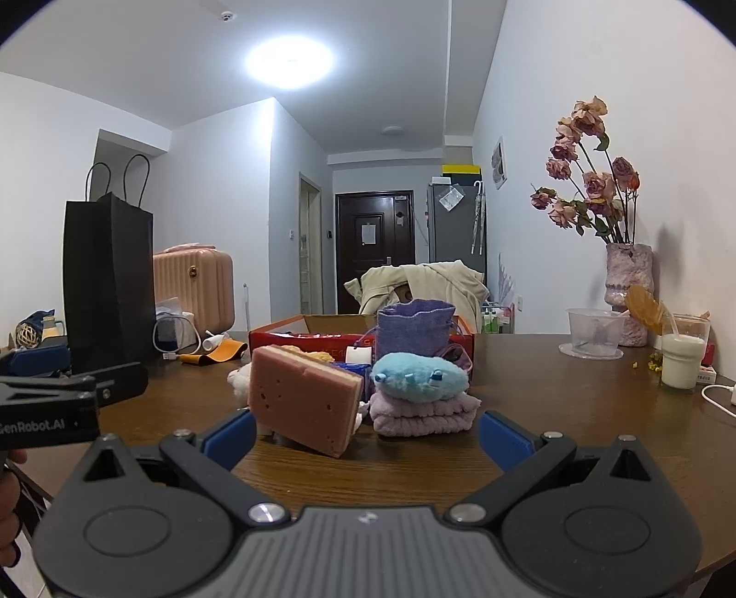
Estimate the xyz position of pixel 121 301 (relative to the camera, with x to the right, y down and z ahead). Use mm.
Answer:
(-430, -54, 474)

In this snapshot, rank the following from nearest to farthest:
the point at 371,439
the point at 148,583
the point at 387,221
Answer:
1. the point at 148,583
2. the point at 371,439
3. the point at 387,221

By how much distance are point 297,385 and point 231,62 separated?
3016mm

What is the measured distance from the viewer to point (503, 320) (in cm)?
213.1

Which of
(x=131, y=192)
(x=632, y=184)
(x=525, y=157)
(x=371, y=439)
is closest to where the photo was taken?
(x=371, y=439)

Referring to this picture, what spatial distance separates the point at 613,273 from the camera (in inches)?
25.32

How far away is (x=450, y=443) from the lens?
0.298 metres

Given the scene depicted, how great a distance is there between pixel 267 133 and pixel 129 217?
2869 millimetres

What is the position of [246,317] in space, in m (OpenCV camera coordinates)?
(-1.183, -0.142, 3.117)

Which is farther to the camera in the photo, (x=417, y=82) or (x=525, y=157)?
(x=417, y=82)

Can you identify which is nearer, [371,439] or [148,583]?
[148,583]

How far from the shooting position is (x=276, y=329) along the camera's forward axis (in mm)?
586

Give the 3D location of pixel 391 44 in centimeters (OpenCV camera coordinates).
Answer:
(16.1, -222.2, 193.4)

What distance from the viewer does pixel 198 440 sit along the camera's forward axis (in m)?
0.091

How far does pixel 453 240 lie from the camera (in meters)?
3.152

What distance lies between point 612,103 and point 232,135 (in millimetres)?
3312

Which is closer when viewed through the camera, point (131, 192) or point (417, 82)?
point (417, 82)

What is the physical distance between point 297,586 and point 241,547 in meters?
0.013

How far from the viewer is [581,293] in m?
1.086

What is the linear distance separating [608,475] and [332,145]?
494.6cm

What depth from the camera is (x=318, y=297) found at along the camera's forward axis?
4511mm

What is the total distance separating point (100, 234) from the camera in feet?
1.402

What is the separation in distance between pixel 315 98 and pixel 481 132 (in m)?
1.683
